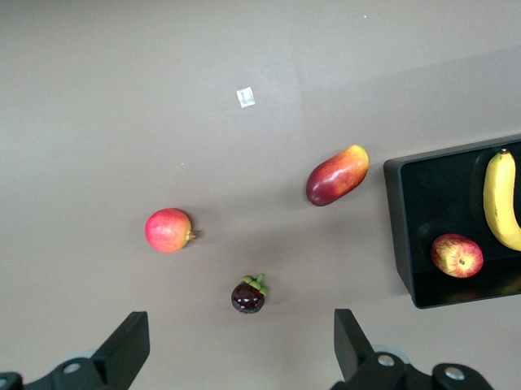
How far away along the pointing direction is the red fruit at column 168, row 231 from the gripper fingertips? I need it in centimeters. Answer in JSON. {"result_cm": 36.2}
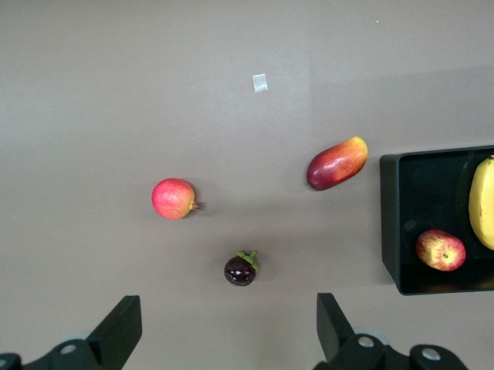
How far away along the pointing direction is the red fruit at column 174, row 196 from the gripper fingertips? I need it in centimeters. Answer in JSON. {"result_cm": 37.0}
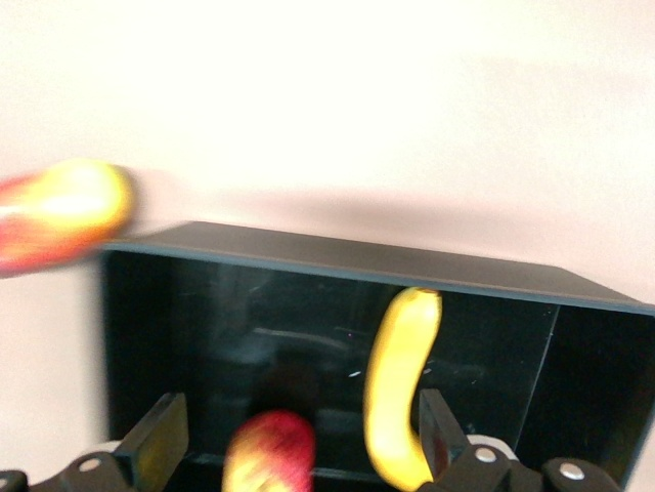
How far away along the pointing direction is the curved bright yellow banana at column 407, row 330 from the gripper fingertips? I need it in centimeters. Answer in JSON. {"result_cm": 12.5}
